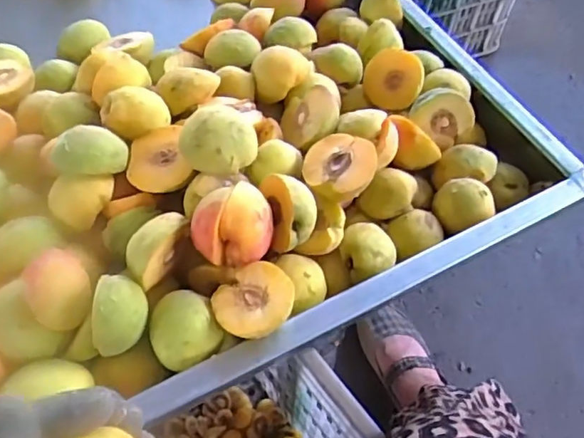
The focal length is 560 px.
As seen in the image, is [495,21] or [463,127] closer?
[463,127]

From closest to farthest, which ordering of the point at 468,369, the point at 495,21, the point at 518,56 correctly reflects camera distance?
the point at 468,369, the point at 495,21, the point at 518,56

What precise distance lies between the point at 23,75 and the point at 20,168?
0.120m

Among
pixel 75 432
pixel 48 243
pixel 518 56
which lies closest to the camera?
pixel 75 432

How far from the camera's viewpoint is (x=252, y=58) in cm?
58.6

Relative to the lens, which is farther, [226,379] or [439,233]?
[439,233]

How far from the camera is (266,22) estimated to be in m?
0.627

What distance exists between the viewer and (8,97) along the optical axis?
57.1cm

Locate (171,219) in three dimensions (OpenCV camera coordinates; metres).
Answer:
(-0.092, 0.001, 0.427)

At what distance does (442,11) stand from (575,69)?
0.436 m

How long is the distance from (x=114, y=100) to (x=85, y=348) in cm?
21.5

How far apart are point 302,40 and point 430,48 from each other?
5.94 inches

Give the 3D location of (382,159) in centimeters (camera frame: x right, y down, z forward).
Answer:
(8.0, -5.3, 50.1)

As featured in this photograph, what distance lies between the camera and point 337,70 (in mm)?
601

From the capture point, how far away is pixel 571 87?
138.7cm

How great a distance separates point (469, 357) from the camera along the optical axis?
0.909 metres

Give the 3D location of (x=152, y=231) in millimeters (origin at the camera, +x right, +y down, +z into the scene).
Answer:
(-104, 9, 416)

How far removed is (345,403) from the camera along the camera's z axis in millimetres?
580

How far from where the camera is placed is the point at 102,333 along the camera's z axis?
15.42 inches

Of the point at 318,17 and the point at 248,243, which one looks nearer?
the point at 248,243

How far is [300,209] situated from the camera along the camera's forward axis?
0.430 m

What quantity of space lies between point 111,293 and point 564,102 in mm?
1309

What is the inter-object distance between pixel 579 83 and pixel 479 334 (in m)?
0.806
